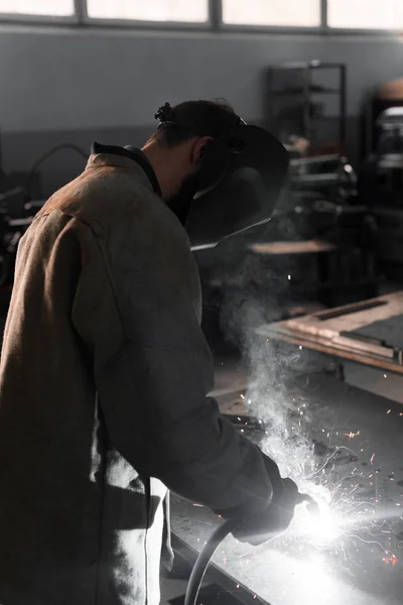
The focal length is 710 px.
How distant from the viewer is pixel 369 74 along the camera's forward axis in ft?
25.8

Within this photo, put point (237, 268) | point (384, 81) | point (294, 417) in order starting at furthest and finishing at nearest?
point (384, 81), point (237, 268), point (294, 417)

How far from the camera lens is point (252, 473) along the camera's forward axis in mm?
1102

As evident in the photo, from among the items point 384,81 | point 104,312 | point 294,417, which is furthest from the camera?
point 384,81

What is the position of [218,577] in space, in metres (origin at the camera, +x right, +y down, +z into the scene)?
(0.04, 0.58, 1.50)

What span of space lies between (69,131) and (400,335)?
14.0 ft

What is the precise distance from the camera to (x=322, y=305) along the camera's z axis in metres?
5.11

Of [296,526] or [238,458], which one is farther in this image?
[296,526]

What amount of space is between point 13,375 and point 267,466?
17.4 inches

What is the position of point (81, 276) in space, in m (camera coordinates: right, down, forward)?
(-0.17, -0.04, 1.00)

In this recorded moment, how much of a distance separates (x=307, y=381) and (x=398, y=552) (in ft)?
3.00

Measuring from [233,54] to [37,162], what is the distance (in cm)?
243

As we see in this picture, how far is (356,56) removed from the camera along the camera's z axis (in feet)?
25.3

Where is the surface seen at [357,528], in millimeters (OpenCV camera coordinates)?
(349, 507, 1590)

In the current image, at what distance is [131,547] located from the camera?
115 cm

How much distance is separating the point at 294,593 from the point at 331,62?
6.97m

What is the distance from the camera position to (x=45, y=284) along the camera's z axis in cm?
104

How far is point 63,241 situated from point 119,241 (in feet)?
0.28

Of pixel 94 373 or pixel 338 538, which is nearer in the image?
pixel 94 373

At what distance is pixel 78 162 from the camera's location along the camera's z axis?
6062 millimetres

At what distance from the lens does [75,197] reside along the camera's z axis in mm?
1049

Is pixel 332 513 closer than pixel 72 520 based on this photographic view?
No

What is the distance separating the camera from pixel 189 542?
1587 millimetres
